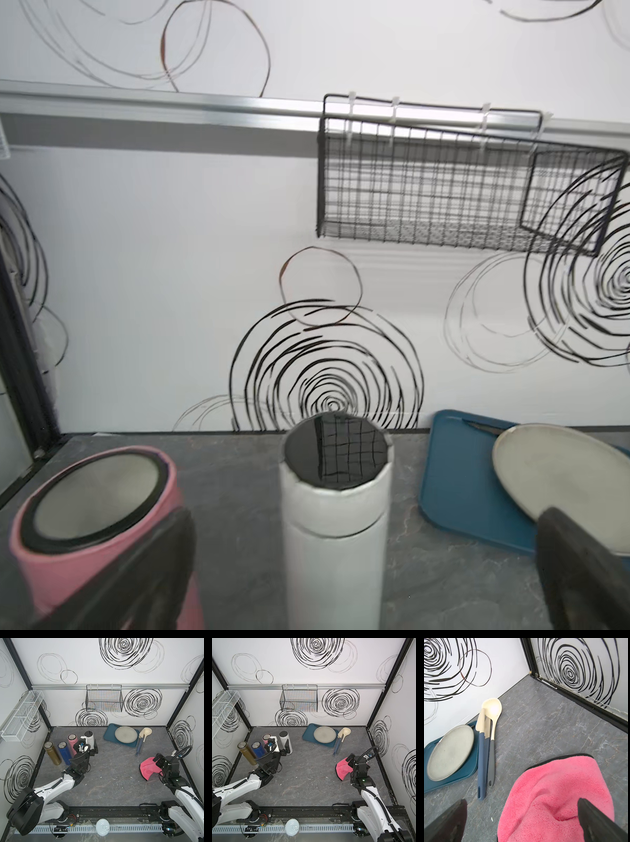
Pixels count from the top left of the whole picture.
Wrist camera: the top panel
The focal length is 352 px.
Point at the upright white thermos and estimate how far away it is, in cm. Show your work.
Position in the image: (334, 550)
Endpoints: (282, 521), (388, 521)
Size in the image = 388 − 282 = 106 px
True size ≈ 5.1 cm
Distance = focal length × true size / size in the image = 352 × 5.1 / 106 = 16.9 cm
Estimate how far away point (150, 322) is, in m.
0.520
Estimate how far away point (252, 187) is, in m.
0.467
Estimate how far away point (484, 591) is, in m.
0.353
